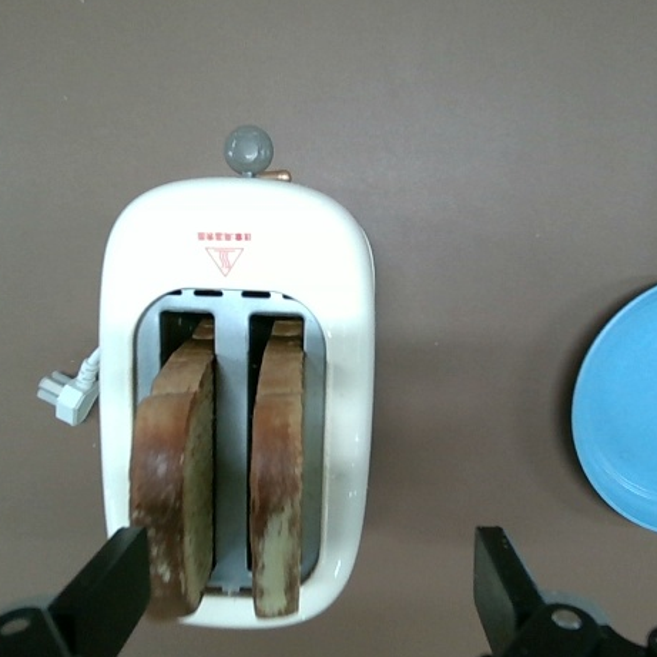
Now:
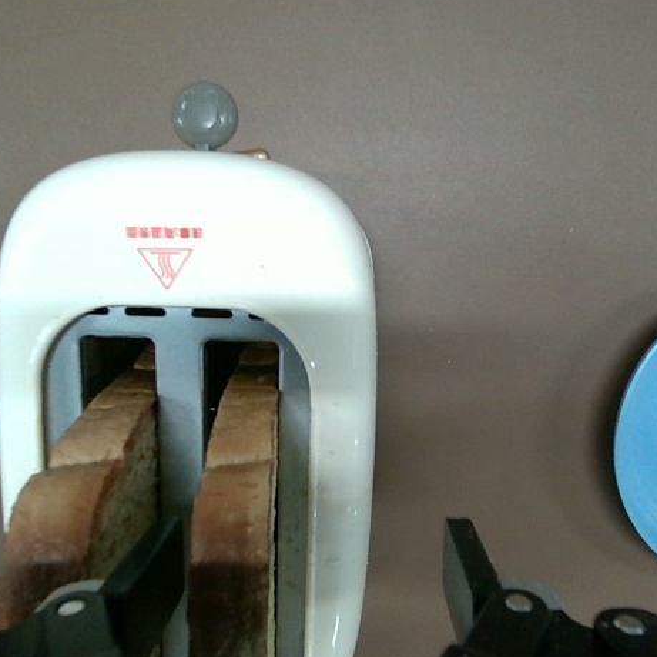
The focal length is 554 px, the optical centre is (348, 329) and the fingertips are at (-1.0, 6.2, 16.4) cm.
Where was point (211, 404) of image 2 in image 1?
[254, 361]
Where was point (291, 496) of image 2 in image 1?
[312, 429]
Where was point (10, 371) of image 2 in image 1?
[111, 334]
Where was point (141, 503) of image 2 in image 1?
[206, 429]
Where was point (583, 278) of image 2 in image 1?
[547, 275]
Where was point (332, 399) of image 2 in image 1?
[342, 360]
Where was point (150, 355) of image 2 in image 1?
[205, 328]
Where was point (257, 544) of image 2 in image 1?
[294, 437]
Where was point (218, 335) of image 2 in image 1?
[260, 310]
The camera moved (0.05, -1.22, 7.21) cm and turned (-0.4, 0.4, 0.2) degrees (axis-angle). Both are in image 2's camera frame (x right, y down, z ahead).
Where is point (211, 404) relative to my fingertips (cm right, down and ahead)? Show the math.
In image 1: (254, 361)
Lens distortion: small
Without the rotation = (254, 361) rotated by (0.4, -0.4, -0.2) degrees = (250, 357)
Shift in y = 357 - 404 = -47 px
Pixels from centre = 357 - 329 = 28 px
Depth = (focal length * move down - pixels from centre * move ahead) / shift = (554 * (-1.22) - 28 * 7.21) / (-47) = (-675.88 - 201.88) / (-47) = -877.76 / (-47) = 18.7 cm
Right of the camera = (x - centre x) * depth / focal length = (211 - 348) * 18.7 / 554 = -4.6 cm
Down from the camera = (y - centre y) * depth / focal length = (404 - 329) * 18.7 / 554 = 2.5 cm
From the fingertips = (right, down, depth) - fingertips = (-4.6, 2.5, 18.7) - (-1.0, 6.2, 16.4) = (-3.6, -3.7, 2.3) cm
Between the fingers? no
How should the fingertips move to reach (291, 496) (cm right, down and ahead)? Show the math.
In image 1: (312, 429)
Lens distortion: small
Without the rotation = (312, 429) rotated by (0.4, -0.4, -0.2) degrees = (309, 425)
Shift in y = 425 - 496 = -71 px
Pixels from centre = 425 - 329 = 96 px
Depth = (focal length * move down - pixels from centre * move ahead) / shift = (554 * (-1.22) - 96 * 7.21) / (-71) = (-675.88 - 692.16) / (-71) = -1368.04 / (-71) = 19.3 cm
Right of the camera = (x - centre x) * depth / focal length = (291 - 348) * 19.3 / 554 = -2.0 cm
Down from the camera = (y - centre y) * depth / focal length = (496 - 329) * 19.3 / 554 = 5.8 cm
From the fingertips = (right, down, depth) - fingertips = (-2.0, 5.8, 19.3) - (-1.0, 6.2, 16.4) = (-1.0, -0.4, 2.9) cm
Between the fingers? no
